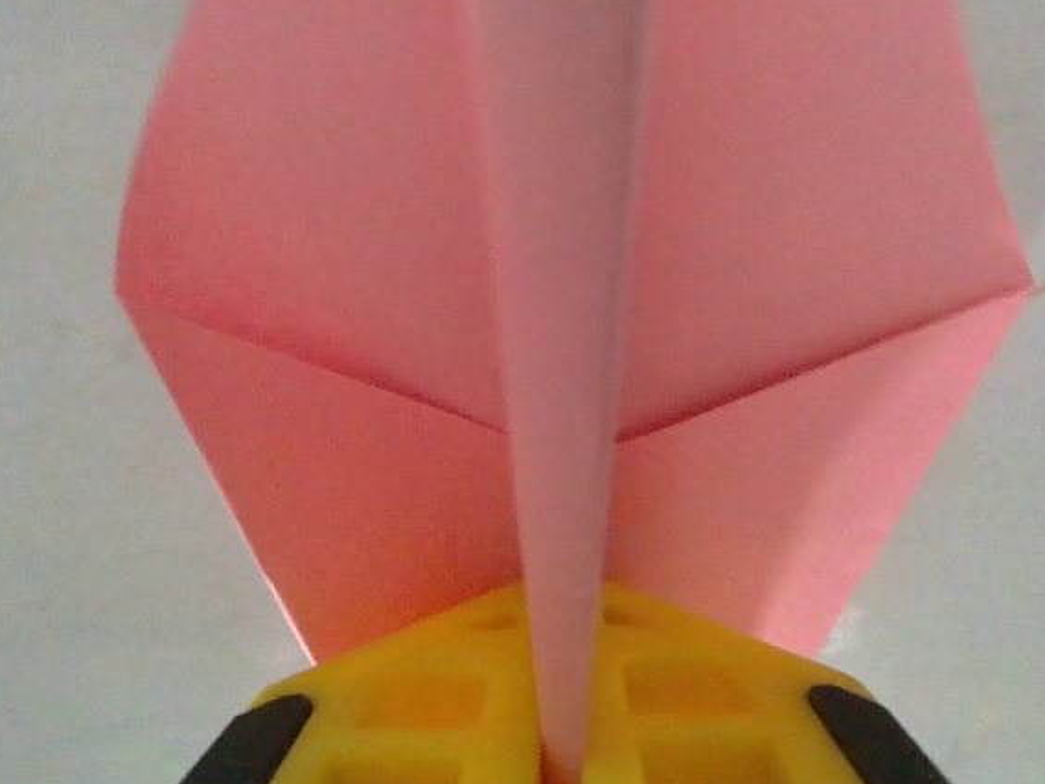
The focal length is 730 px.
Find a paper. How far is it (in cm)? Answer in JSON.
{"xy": [405, 153], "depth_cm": 8.0}
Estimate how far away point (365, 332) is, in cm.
8.4
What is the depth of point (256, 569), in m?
0.090
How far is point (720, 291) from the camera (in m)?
0.085
